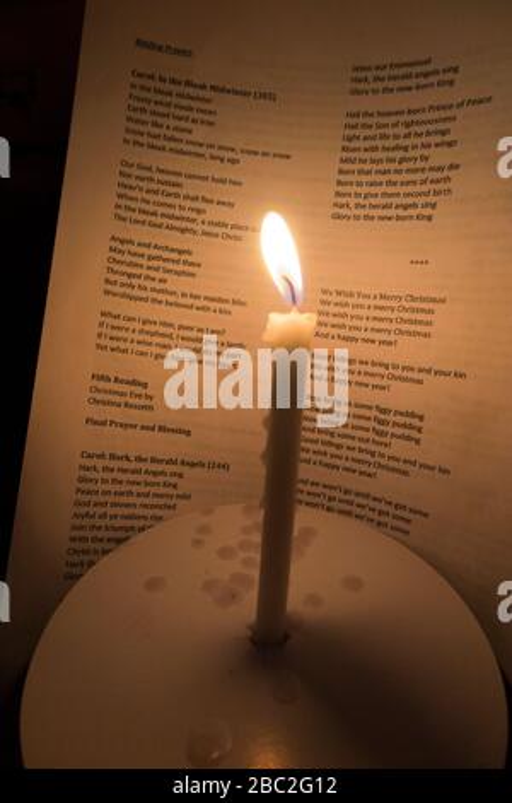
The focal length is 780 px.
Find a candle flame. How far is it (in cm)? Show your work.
Pixel: (282, 257)
Endpoints: (268, 212), (296, 304)
Size in the image = sqrt((296 - 268)^2 + (304 - 212)^2) = 96 px
Actual size: about 2.6 cm
Distance = focal length * actual size / size in the image = 780 * 2.6 / 96 = 21.1 cm
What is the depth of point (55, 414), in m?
0.29
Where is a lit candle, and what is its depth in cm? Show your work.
Pixel: (280, 431)
Endpoints: (273, 643), (287, 226)
Size in the image = sqrt((287 - 273)^2 + (643 - 226)^2) = 417 px
Actual size: about 11.2 cm
Distance = focal length * actual size / size in the image = 780 * 11.2 / 417 = 20.9 cm
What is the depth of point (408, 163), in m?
0.29
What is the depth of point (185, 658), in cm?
21.9
